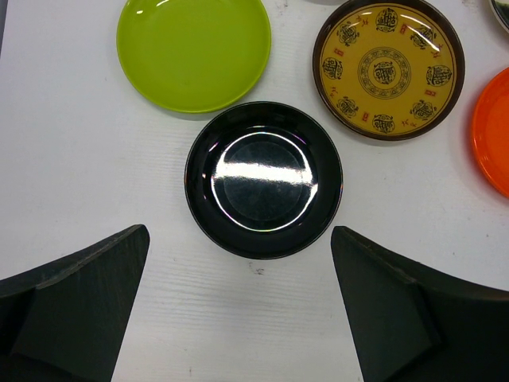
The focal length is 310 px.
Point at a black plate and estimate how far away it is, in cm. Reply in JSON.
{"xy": [264, 179], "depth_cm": 30.6}
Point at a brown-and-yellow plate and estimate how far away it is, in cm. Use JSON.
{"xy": [390, 59], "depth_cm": 31.6}
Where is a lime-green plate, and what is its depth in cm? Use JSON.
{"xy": [193, 55], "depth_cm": 31.4}
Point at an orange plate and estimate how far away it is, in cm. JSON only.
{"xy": [490, 125], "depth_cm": 31.0}
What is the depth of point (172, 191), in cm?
31.1
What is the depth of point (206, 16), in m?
0.316
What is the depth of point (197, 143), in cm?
29.4
